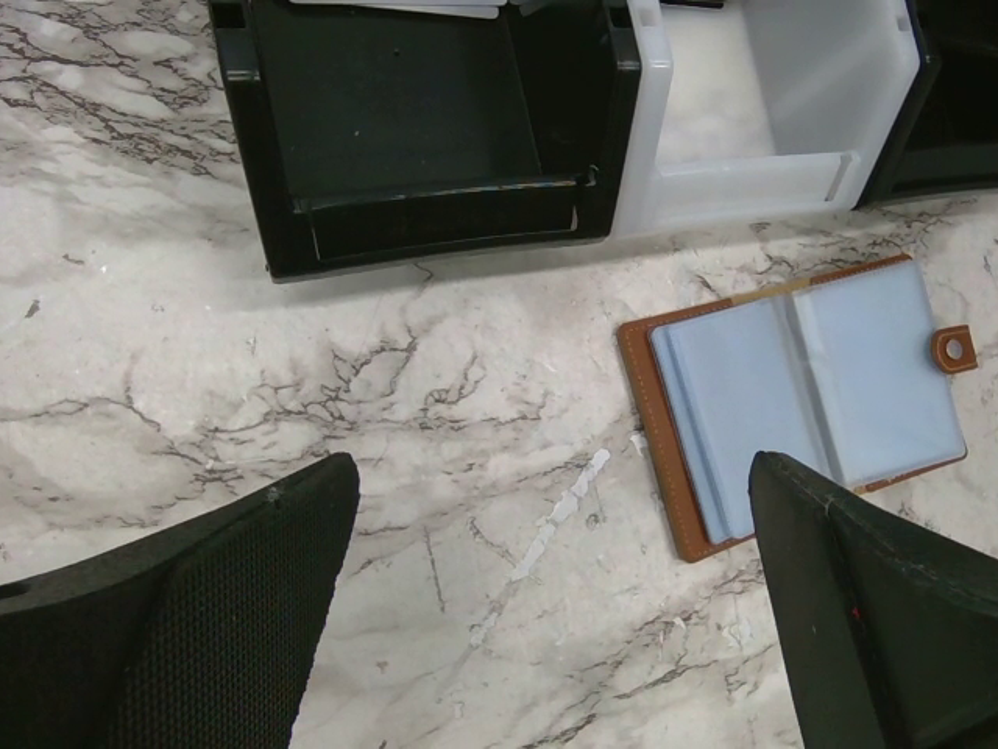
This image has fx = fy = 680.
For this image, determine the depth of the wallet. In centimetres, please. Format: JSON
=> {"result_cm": 30.6}
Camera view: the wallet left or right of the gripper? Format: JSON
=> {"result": "right"}
